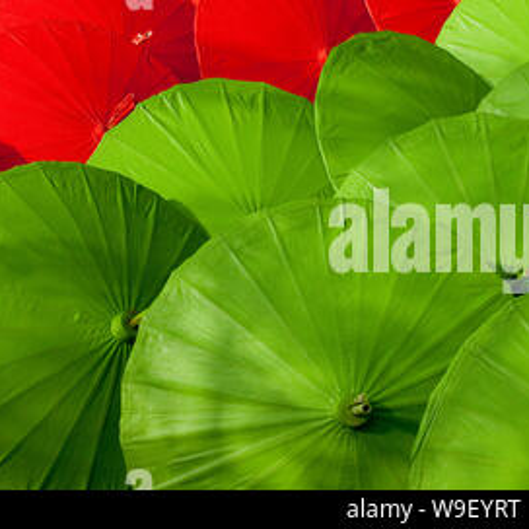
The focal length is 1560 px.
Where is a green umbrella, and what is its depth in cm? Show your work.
Position in the image: (292, 362)
Endpoints: (121, 424), (498, 292)
Size in the image = sqrt((498 - 121)^2 + (424 - 292)^2) = 399 px
Real size: about 77.0 cm
Distance = focal length * real size / size in the image = 1560 * 77.0 / 399 = 301.1 cm
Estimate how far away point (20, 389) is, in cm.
321.0
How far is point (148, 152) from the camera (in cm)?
383.2
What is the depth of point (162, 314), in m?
3.137
